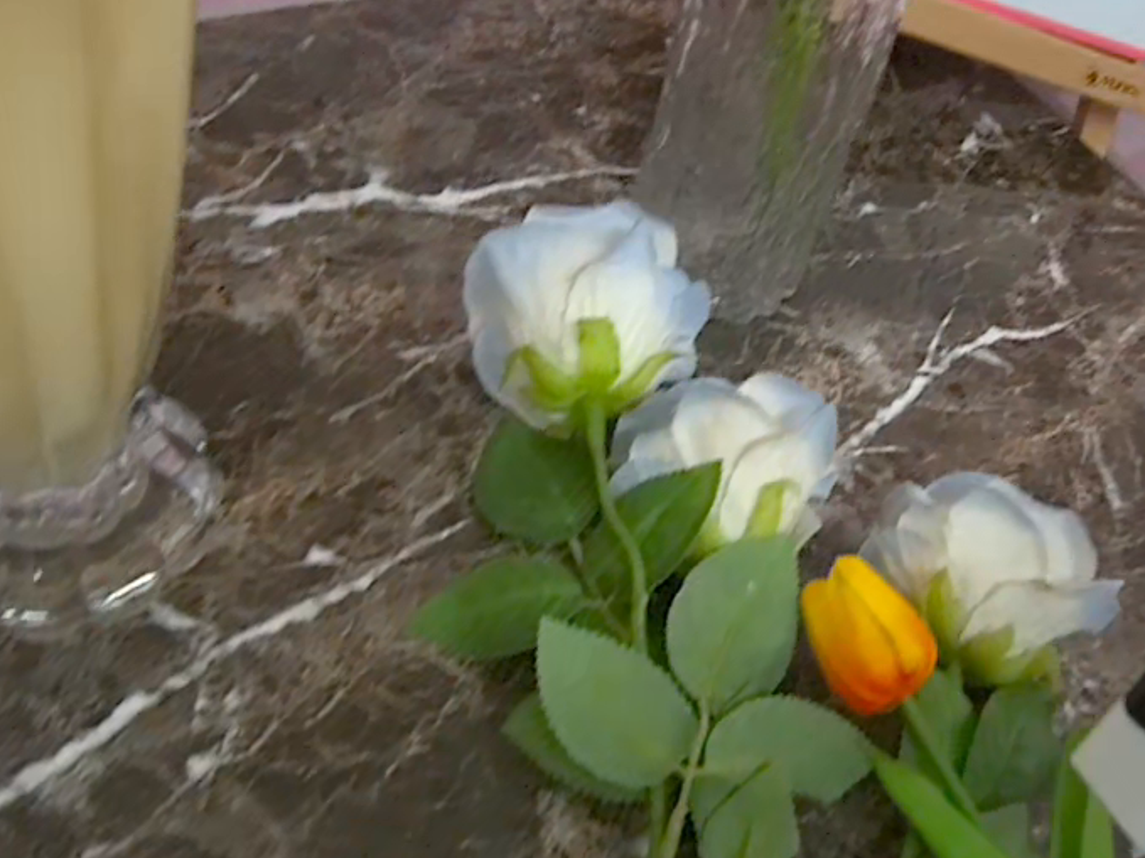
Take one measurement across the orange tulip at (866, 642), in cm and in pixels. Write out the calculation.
Physical span ≈ 4.3 cm
Opposite edges: (818, 581), (910, 698)
Apparent span = √((910 − 818)² + (698 − 581)²) = 149 px
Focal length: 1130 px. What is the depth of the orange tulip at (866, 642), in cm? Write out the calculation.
Distance = focal length × physical span / apparent span = 1130 × 4.3 / 149 = 32.6 cm
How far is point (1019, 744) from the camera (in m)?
0.359
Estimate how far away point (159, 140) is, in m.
0.246
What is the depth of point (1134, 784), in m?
0.246
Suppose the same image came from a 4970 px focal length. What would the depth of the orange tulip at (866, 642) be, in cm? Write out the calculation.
Distance = focal length × physical span / apparent span = 4970 × 4.3 / 149 = 143.4 cm
